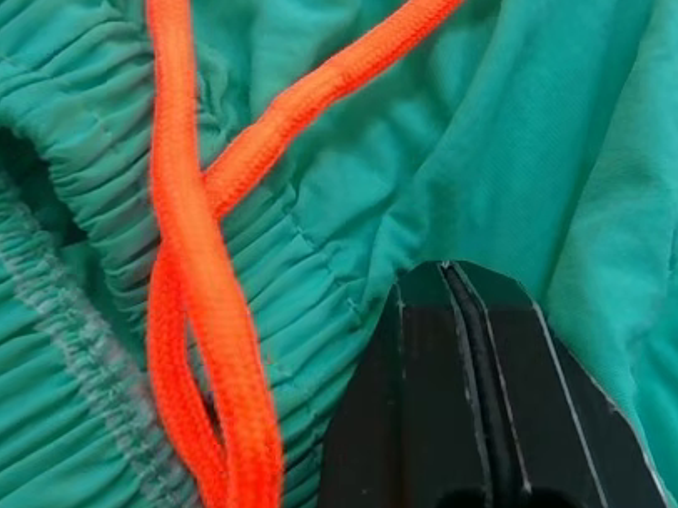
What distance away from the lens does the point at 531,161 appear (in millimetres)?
96

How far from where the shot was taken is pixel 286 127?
84 mm

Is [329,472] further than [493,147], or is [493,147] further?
[493,147]

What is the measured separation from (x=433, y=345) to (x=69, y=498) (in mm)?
42

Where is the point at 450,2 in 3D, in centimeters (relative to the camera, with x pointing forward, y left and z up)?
(9.3, -1.6, 3.7)

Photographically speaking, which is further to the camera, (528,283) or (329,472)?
(528,283)

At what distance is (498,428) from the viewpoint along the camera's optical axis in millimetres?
61

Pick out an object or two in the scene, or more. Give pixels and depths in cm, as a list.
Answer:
- gathered waistband (91, 144): 7.5 cm

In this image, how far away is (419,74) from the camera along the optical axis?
9.9cm

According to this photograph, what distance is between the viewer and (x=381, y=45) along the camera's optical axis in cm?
9.0

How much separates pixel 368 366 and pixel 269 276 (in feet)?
0.075

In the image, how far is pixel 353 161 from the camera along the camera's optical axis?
96 millimetres

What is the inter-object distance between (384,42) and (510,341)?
46mm

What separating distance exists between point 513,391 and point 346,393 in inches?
0.67

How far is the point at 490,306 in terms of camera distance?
2.86 inches

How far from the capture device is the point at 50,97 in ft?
0.246

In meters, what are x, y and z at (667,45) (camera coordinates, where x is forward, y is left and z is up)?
(0.095, -0.050, 0.031)

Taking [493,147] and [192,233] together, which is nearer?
[192,233]
